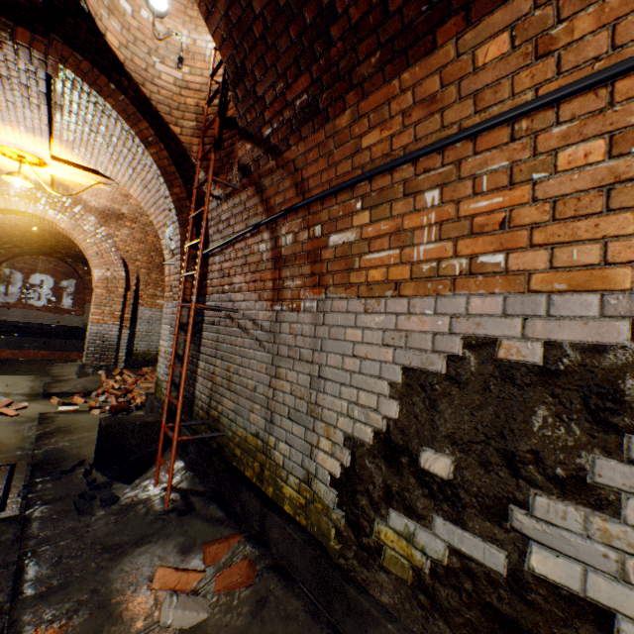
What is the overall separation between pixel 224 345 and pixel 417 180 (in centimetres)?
259

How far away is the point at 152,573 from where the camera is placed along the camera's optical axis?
7.39ft

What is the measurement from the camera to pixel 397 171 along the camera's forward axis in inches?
70.9

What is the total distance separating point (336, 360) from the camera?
2.10 meters

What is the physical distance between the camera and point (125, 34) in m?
3.35

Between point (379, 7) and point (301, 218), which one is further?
point (301, 218)

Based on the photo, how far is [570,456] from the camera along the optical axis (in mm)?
1129

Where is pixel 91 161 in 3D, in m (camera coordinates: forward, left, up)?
(5.69, 4.04, 2.78)

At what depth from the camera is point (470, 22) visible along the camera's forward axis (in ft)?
4.66

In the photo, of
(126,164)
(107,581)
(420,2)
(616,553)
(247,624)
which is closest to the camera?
(616,553)

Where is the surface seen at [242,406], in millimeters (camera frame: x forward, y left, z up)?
(3025, 714, -856)

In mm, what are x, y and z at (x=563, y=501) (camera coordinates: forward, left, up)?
(1109, -861, -647)

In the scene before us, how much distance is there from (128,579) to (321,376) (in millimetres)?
1957

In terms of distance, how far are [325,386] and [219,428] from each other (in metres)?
1.76

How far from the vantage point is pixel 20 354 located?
16984mm

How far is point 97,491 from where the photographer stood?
326cm

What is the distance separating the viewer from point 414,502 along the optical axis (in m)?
1.56

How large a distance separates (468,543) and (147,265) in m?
10.0

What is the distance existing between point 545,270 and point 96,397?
819 cm

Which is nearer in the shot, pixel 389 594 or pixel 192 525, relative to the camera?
pixel 389 594

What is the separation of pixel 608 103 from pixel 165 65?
4.33 meters

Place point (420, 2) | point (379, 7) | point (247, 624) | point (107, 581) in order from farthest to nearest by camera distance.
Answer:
1. point (107, 581)
2. point (247, 624)
3. point (379, 7)
4. point (420, 2)

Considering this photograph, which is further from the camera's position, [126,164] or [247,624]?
[126,164]
